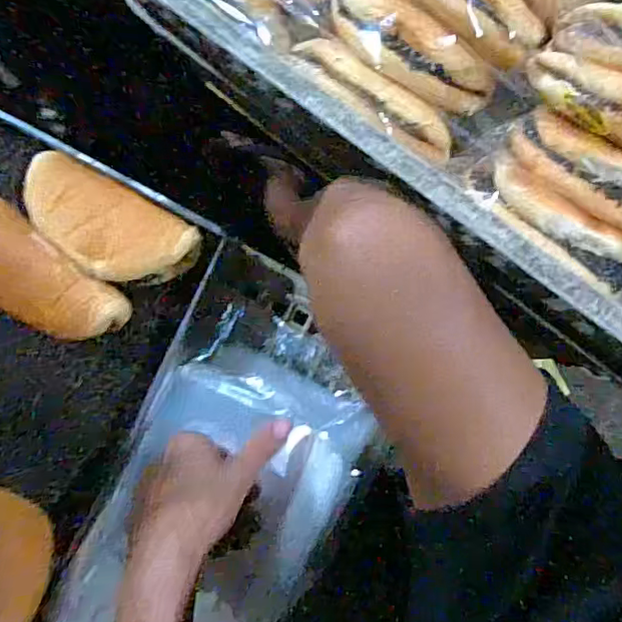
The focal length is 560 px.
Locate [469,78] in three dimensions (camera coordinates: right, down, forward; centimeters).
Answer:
(12.1, -17.8, 40.7)

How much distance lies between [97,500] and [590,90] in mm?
490

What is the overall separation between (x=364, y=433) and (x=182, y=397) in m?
0.151

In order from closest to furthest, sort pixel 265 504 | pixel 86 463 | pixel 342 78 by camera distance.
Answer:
1. pixel 342 78
2. pixel 265 504
3. pixel 86 463

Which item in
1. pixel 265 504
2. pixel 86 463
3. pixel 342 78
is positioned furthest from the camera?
pixel 86 463

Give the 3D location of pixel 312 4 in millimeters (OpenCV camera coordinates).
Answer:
(2, -247, 436)

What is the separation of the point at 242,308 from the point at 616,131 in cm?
32.4

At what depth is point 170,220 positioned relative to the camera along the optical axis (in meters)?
0.482

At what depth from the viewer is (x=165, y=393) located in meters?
0.477

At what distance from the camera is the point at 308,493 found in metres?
0.460

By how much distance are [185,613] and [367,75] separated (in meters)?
0.366

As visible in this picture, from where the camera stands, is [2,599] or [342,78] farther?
[2,599]

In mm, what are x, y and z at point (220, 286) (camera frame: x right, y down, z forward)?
(-75, -23, 496)

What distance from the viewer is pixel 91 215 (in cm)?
47.4

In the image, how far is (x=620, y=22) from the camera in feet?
1.181

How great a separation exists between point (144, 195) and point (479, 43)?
0.965 feet

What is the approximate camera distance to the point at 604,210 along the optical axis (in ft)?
1.202

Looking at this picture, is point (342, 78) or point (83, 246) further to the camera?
point (83, 246)

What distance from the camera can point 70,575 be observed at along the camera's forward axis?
48.3 centimetres

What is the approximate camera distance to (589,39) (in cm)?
37.0

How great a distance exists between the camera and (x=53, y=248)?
1.488 feet

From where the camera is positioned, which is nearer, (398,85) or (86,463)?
(398,85)
